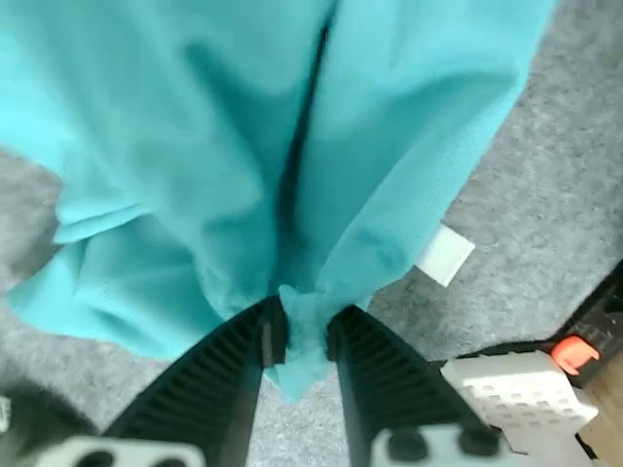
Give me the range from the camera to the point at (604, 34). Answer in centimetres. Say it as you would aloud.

sixteen centimetres

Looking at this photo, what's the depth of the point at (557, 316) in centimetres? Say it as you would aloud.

twenty-two centimetres

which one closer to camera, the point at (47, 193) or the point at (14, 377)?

the point at (47, 193)

